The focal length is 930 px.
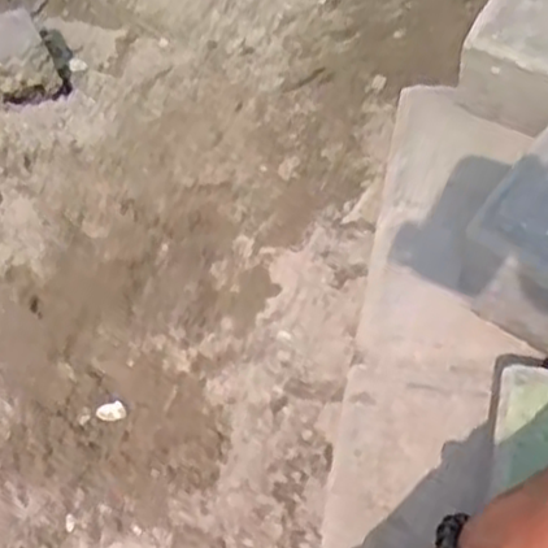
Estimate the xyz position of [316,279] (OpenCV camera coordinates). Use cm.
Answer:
(2.8, 0.3, 62.4)

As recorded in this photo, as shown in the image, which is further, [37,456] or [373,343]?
[37,456]

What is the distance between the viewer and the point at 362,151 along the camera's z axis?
2.212 ft

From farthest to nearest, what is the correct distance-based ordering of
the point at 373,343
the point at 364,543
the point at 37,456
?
1. the point at 37,456
2. the point at 373,343
3. the point at 364,543

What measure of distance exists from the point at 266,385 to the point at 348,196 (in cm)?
15.7

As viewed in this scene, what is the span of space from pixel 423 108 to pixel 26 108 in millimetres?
316

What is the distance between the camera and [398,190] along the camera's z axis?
594 mm

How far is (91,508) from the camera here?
0.576 metres

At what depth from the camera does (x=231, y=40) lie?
753mm

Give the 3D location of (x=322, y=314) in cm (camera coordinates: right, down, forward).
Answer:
(3.2, 2.6, 61.0)

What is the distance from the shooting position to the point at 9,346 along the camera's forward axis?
2.099 feet

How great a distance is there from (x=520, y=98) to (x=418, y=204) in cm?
9.1

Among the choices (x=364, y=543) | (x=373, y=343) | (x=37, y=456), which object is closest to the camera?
(x=364, y=543)

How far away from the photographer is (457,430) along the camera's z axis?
50.8 cm

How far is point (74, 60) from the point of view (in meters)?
0.753

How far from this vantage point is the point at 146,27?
76.8 centimetres

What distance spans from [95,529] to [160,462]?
5.2 centimetres

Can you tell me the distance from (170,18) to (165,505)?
408 mm

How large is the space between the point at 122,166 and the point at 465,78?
262 mm

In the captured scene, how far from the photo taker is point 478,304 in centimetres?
52.3

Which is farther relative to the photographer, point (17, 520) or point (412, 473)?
point (17, 520)

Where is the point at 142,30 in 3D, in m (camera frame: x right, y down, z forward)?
(-0.111, -0.205, 0.768)

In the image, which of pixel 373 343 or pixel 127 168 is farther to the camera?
pixel 127 168
